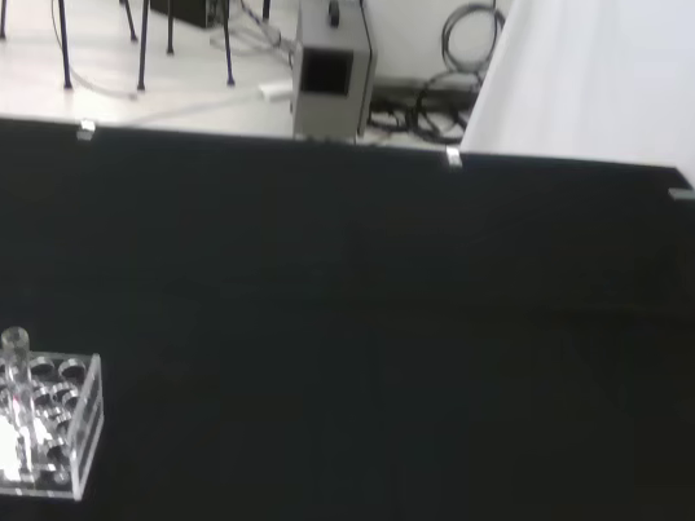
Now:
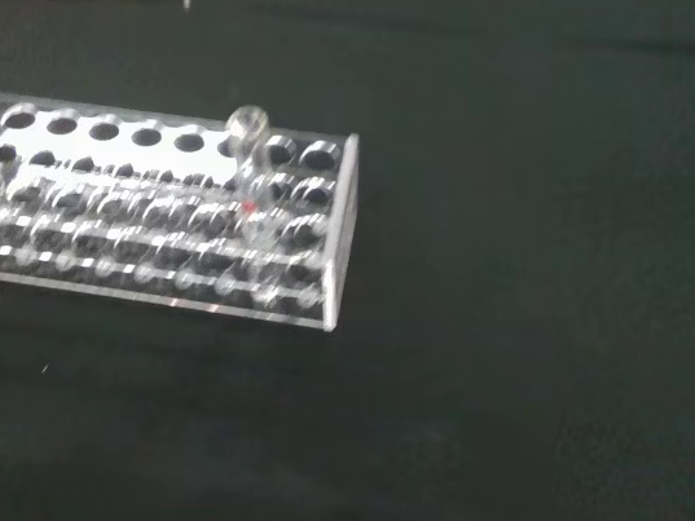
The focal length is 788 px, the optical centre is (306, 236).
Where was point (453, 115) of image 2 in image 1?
[178, 346]
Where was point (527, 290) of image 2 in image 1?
[222, 460]
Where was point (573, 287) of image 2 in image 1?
[254, 456]
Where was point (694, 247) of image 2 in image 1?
[334, 425]
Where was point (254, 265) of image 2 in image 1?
[18, 450]
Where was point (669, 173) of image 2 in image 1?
[321, 379]
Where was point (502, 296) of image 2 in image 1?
[205, 465]
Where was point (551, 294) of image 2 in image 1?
[239, 461]
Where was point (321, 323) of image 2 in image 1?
[71, 494]
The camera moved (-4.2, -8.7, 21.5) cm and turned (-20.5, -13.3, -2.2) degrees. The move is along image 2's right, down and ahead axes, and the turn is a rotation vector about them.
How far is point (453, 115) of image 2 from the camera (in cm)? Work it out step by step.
In image 1: (178, 346)
Lens distortion: small
Without the rotation = (178, 346) rotated by (20.5, 13.3, 2.2) degrees = (365, 58)
Shift in x = 365 - 453 = -88 px
Pixels from centre = 365 - 306 = 59 px
Depth = (focal length × move right - pixels from centre × move ahead) / shift = (788 × (-4.2) - 59 × 21.5) / (-88) = (-3309.6 - 1268.5) / (-88) = -4578.1 / (-88) = 52.0 cm
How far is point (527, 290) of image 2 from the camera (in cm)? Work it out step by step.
In image 1: (222, 460)
Lens distortion: small
Without the rotation = (222, 460) rotated by (20.5, 13.3, 2.2) degrees = (405, 171)
Shift in x = 405 - 527 = -122 px
Pixels from centre = 405 - 306 = 99 px
Depth = (focal length × move right - pixels from centre × move ahead) / shift = (788 × (-4.2) - 99 × 21.5) / (-122) = (-3309.6 - 2128.5) / (-122) = -5438.1 / (-122) = 44.6 cm
